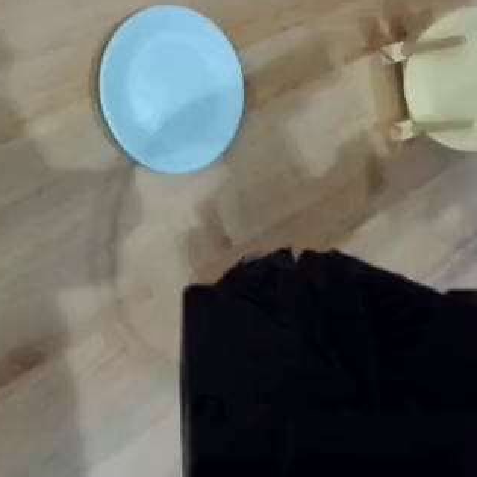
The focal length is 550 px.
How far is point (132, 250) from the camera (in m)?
0.396
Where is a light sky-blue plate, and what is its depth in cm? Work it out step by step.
Pixel: (171, 81)
Edges: (171, 6), (171, 173)
Size in pixels = 173 - 6 = 167 px
Physical size ≈ 11.5 cm
Distance = focal length * physical size / size in pixels = 550 * 11.5 / 167 = 37.9 cm
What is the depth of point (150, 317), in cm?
40.8
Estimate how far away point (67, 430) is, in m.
0.386
